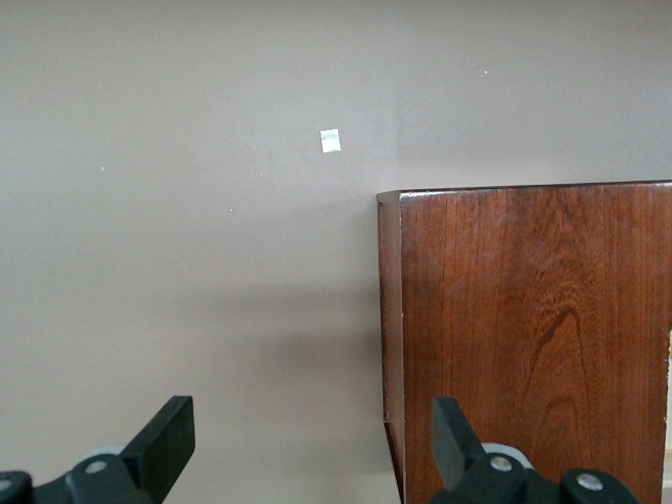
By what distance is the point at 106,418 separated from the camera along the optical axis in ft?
1.97

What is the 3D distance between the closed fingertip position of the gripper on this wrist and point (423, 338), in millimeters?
227

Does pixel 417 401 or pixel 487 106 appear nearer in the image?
pixel 417 401

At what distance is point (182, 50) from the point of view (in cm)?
53.2

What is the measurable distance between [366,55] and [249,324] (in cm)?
40.4

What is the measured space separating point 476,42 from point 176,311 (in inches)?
21.78

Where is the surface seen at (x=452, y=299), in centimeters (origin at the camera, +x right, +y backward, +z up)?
(10.2, -36.9, -3.9)

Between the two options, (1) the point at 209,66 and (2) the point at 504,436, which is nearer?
(2) the point at 504,436

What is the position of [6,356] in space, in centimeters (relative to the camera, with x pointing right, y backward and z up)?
(-48.2, -58.5, -14.5)

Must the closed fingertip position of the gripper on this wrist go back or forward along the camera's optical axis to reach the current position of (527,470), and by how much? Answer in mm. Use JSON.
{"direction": "back", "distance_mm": 60}

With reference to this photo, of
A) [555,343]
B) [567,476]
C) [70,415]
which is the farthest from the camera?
[70,415]

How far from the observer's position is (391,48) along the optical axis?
53.7 centimetres

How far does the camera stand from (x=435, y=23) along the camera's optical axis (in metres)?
0.53

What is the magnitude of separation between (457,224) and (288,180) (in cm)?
27.5

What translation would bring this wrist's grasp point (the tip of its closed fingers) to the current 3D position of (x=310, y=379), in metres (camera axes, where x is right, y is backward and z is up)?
(-0.032, -0.432, -0.118)

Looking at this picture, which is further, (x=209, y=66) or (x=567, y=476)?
(x=209, y=66)

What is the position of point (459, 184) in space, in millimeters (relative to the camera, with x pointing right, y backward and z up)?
(167, -564, 100)

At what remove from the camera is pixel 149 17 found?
52.5 cm

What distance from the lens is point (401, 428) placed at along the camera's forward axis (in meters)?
0.41

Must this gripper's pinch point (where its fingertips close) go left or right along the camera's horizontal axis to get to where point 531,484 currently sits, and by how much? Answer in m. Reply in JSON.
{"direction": "right", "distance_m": 0.059}

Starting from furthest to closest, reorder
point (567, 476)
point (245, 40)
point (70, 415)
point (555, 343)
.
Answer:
point (70, 415)
point (245, 40)
point (555, 343)
point (567, 476)

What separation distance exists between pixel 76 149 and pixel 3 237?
6.41 inches

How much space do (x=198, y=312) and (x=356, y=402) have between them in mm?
265

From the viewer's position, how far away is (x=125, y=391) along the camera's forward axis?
59.5cm

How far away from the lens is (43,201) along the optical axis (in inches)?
21.87

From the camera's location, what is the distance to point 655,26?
54.0 centimetres

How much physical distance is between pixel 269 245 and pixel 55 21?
398 mm
